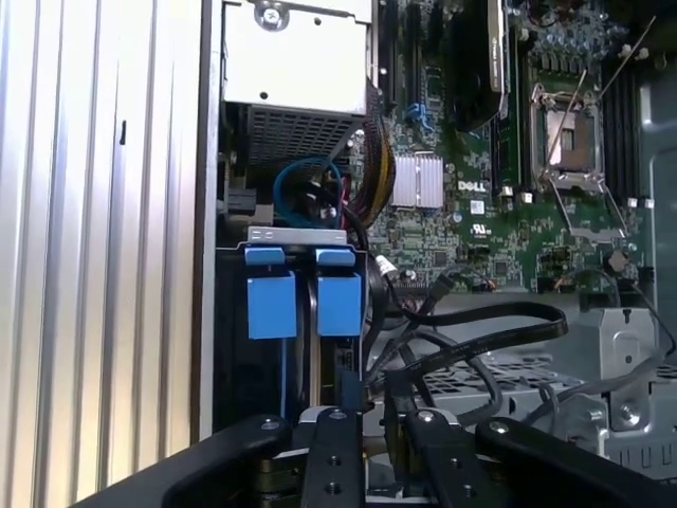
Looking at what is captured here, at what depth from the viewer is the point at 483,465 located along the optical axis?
10.1 centimetres

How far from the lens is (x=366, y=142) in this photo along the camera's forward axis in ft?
0.855

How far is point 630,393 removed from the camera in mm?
290

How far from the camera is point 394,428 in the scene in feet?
0.415

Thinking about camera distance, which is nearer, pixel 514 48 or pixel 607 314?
pixel 607 314

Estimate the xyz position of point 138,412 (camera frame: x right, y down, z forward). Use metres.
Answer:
(-0.149, 0.114, 0.307)

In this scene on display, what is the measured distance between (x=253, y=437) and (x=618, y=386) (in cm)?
23.6

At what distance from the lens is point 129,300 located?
311 mm

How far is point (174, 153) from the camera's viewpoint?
0.327 metres

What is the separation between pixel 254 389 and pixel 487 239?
0.747 ft

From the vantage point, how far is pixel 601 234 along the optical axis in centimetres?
35.3

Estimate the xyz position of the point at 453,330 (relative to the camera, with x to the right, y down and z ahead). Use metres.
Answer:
(0.098, 0.062, 0.360)

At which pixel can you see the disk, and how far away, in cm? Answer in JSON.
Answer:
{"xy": [339, 302], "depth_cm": 18.6}

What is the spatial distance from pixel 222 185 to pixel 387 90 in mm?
204

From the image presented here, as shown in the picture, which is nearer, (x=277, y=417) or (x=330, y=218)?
(x=277, y=417)

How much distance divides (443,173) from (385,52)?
11.0 centimetres

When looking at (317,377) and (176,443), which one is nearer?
(317,377)

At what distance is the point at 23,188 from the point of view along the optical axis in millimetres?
297
